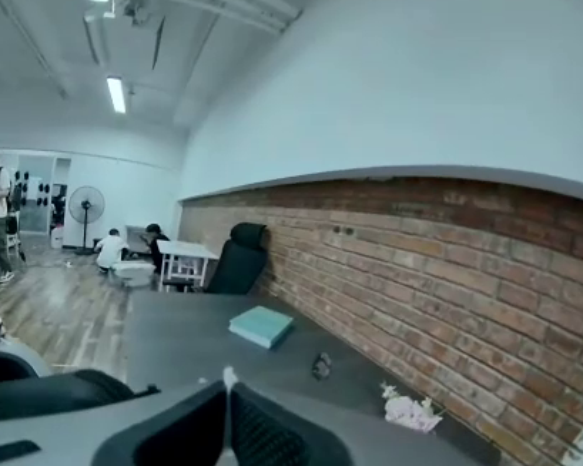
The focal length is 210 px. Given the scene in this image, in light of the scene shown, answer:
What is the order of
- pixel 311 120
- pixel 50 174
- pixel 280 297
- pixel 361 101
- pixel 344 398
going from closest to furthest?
pixel 344 398 < pixel 361 101 < pixel 311 120 < pixel 280 297 < pixel 50 174

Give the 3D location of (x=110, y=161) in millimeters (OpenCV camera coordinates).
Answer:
(-3457, -1625, 3308)

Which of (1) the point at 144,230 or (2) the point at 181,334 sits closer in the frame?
(2) the point at 181,334

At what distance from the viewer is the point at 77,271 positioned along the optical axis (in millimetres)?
2163

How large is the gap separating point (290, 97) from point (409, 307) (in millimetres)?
1273

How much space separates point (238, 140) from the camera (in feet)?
5.918

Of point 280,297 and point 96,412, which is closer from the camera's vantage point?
point 96,412

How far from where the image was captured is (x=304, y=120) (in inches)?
44.35

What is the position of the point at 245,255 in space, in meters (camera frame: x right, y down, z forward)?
(-0.291, 0.144, 1.361)

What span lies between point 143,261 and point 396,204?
131.44 inches

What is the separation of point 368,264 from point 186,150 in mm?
4408

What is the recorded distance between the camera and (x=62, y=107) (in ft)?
8.681

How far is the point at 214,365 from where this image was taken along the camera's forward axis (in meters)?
0.459

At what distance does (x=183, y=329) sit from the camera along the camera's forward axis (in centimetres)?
57.8

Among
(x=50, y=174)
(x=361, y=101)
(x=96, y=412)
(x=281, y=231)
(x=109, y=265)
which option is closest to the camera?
(x=96, y=412)

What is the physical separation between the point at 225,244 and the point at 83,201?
12.731 feet

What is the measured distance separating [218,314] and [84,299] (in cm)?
211.7

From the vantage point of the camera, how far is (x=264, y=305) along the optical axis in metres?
1.014

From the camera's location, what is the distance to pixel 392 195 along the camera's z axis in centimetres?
84.2

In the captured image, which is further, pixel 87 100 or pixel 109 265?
pixel 87 100

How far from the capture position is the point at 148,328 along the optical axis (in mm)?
516

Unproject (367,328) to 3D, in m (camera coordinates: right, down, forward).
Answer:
(0.306, 0.354, 0.787)

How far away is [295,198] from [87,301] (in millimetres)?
2364
